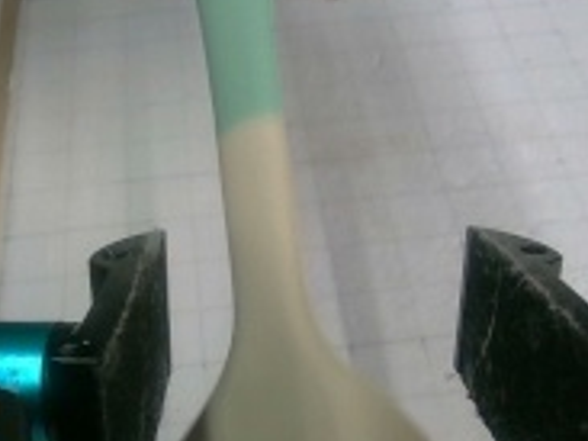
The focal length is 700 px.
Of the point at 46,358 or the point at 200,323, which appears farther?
the point at 200,323

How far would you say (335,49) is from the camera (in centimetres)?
31.2

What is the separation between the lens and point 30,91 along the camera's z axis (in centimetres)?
29.6

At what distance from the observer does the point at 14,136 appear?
0.922 ft

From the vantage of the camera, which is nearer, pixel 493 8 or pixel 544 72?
pixel 544 72

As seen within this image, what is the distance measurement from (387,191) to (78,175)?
0.392 ft

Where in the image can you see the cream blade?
(287, 407)

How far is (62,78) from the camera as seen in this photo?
30.1 centimetres

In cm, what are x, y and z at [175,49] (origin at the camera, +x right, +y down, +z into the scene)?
(-5.3, -7.5, 31.1)

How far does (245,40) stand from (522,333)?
0.238 ft

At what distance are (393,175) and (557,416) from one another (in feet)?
0.639

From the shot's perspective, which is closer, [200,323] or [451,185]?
[200,323]

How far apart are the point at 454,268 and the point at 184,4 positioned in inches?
7.02

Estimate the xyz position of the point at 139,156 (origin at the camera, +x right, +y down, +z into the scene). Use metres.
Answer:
(-0.062, -0.025, 0.276)

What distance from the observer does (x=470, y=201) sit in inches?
10.45

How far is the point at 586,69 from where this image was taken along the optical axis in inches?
12.06

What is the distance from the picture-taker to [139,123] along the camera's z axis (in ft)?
0.939

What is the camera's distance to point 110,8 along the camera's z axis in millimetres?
328
